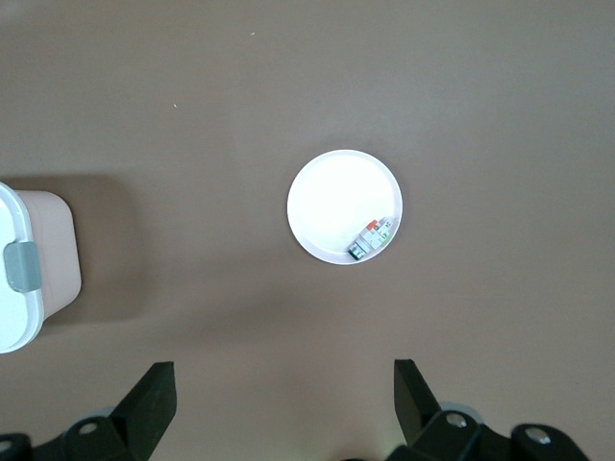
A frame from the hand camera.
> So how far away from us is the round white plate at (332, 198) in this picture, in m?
0.613 m.
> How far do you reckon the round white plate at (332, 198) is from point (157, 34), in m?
0.382 m.
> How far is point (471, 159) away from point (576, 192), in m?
0.182 m.
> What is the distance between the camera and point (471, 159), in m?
0.601 m.
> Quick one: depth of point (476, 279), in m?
0.628 m.
